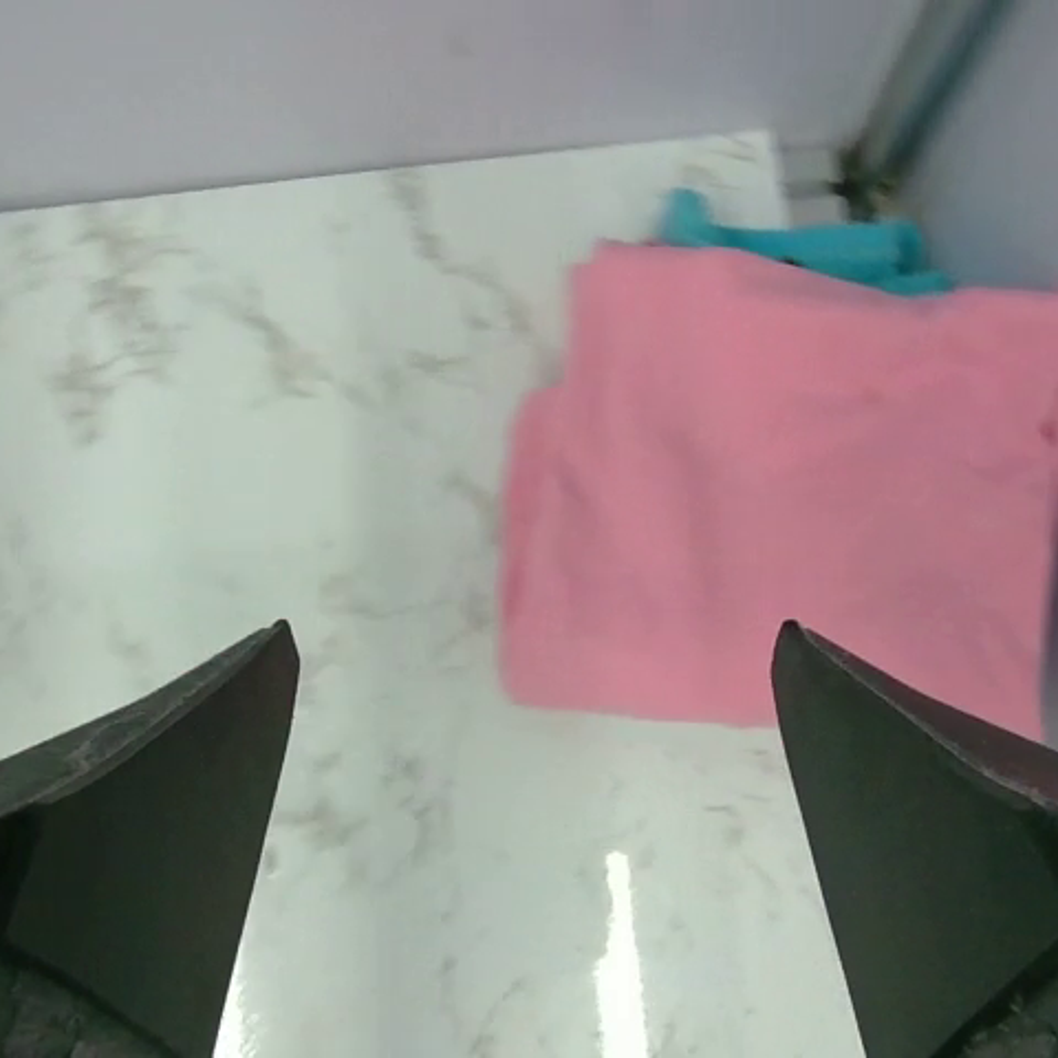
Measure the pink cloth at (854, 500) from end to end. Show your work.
True span: about 23.2 cm
Edges: (510, 466), (1054, 521)
Span in the image = sqrt((1054 - 510)^2 + (521 - 466)^2) = 547 px
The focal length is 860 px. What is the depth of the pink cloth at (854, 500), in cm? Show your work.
Depth = focal length * true span / span in the image = 860 * 23.2 / 547 = 36.5 cm
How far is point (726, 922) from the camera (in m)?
0.375
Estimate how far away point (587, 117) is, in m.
0.434
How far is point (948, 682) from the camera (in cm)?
33.7
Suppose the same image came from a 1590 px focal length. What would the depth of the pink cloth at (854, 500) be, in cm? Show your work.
Depth = focal length * true span / span in the image = 1590 * 23.2 / 547 = 67.4 cm
